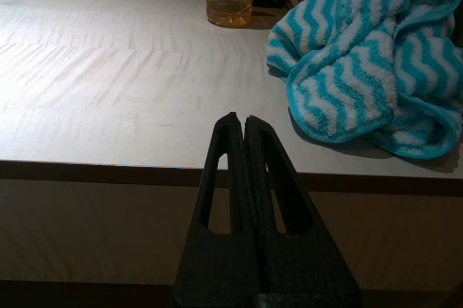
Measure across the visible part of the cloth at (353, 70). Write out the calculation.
Actual size ~ 16.9 cm
Endpoints: (288, 101), (454, 24)
Size in the image = sqrt((454 - 288)**2 + (101 - 24)**2) = 183 px
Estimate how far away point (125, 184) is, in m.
0.274
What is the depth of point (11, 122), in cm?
29.5
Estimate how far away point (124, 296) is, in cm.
36.8
